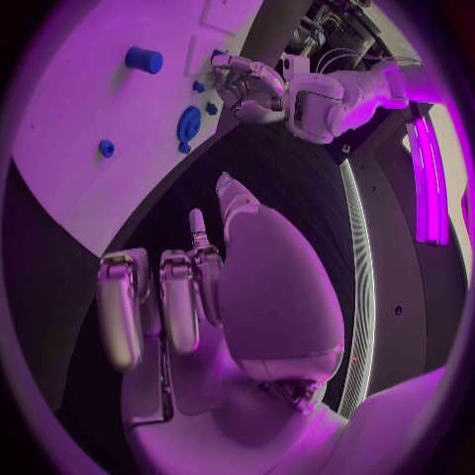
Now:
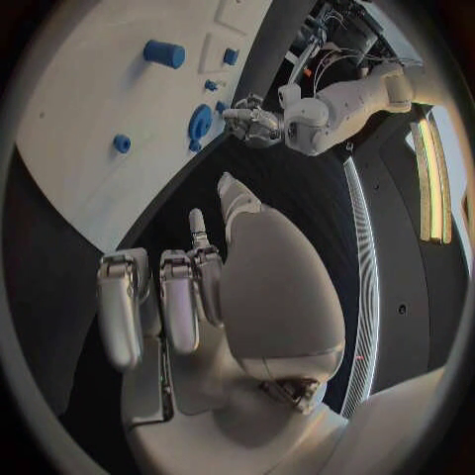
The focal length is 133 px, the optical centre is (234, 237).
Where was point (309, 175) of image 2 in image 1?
[305, 177]
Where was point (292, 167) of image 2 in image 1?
[288, 169]
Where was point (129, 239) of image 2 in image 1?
[120, 239]
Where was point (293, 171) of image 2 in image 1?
[289, 173]
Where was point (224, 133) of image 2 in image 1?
[216, 134]
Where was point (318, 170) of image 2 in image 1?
[314, 173]
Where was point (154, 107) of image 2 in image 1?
[140, 111]
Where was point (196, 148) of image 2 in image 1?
[185, 150]
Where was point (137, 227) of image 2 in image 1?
[127, 227]
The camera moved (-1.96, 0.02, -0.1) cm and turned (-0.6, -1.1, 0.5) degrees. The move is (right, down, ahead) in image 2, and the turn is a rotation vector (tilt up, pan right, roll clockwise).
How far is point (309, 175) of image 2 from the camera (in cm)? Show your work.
In image 1: (305, 177)
Lens distortion: too large to triangulate
Depth ≈ 116.3 cm
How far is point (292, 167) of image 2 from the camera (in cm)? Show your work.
In image 1: (288, 169)
Lens distortion: too large to triangulate
Depth ≈ 109.3 cm
